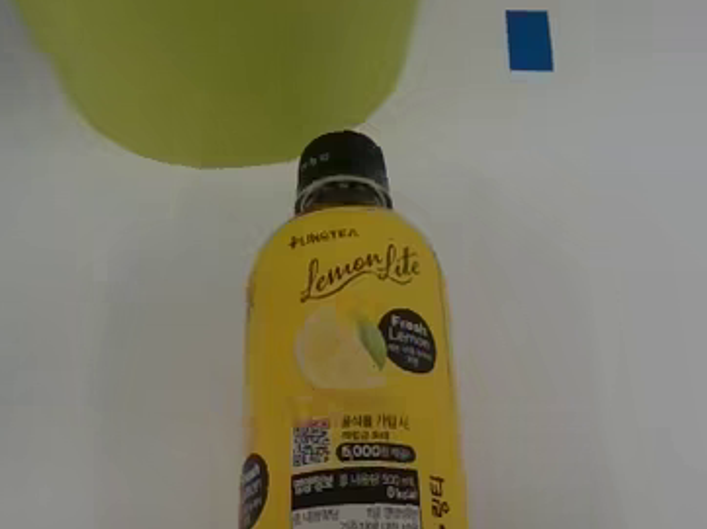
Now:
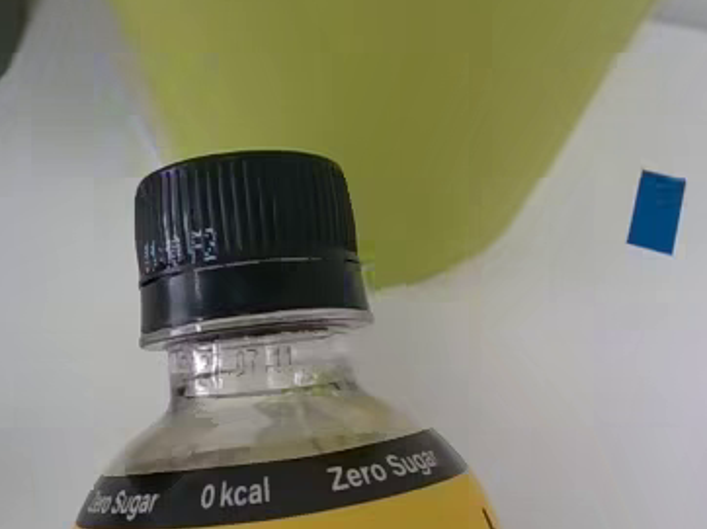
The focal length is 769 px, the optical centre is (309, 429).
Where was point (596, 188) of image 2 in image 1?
[468, 35]
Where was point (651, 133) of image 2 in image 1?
out of view
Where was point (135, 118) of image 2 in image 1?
[15, 81]
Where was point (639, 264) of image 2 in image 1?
[528, 85]
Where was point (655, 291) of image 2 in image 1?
[550, 103]
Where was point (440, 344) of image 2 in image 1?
hidden
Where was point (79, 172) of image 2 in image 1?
out of view
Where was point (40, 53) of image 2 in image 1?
out of view
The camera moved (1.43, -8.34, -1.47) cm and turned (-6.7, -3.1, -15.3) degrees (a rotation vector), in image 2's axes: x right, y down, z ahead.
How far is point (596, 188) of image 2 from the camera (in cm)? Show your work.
In image 1: (468, 35)
Lens distortion: small
With the camera's turn undone = (468, 35) rotated by (6.7, 3.1, 15.3) degrees = (644, -25)
Shift in y = -25 - 188 = -213 px
Pixels from centre = -25 - 429 = -454 px
Depth = (focal length · move down - pixels from centre · move ahead) / shift = (769 · (-8.34) - (-454) · (-1.47)) / (-213) = (-6413.46 - 667.38) / (-213) = -7080.84 / (-213) = 33.2 cm
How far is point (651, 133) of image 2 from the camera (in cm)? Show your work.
In image 1: out of view, so can't triangulate
Estimated depth ≈ 33.9 cm
